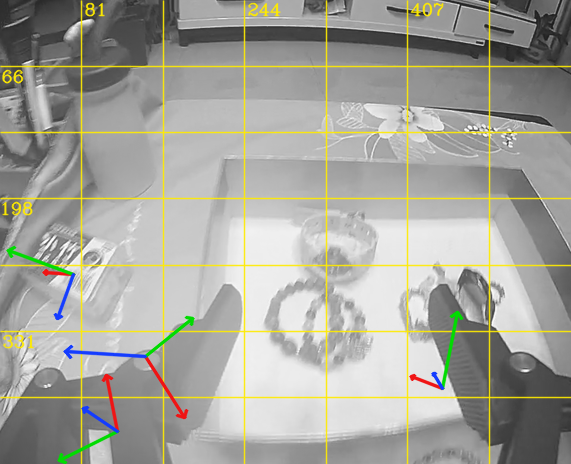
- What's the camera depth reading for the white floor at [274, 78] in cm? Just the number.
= 143.2
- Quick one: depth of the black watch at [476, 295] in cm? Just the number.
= 28.7
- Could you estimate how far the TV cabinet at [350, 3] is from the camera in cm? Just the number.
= 151.6
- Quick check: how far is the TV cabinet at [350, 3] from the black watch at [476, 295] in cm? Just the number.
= 170.5
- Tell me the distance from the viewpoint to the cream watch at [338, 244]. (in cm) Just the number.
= 27.1
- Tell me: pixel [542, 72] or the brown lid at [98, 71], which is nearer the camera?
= brown lid at [98, 71]
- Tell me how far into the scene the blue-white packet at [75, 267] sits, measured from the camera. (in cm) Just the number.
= 25.5
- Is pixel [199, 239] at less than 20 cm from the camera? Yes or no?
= no
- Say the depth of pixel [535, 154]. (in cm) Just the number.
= 43.4
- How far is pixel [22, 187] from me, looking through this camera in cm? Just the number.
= 29.0
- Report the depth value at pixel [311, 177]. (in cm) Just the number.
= 29.7
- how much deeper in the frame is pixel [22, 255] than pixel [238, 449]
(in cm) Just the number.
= 4.3
